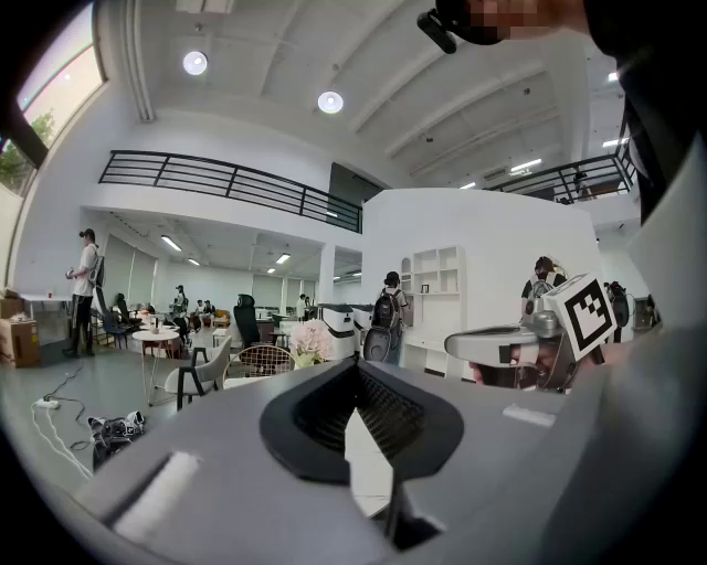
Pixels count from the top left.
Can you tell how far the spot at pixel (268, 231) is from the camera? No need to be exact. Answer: ~10 ft.
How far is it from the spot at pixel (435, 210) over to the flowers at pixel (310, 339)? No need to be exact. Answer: ~10 ft.
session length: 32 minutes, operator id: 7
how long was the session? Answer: the session was 32 minutes long.
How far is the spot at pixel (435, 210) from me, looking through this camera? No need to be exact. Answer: ~8 ft.
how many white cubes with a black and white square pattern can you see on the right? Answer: there's one.
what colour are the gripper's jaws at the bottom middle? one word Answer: black
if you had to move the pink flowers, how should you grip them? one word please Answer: gently
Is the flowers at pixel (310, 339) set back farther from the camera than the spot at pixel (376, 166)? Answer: Nope.
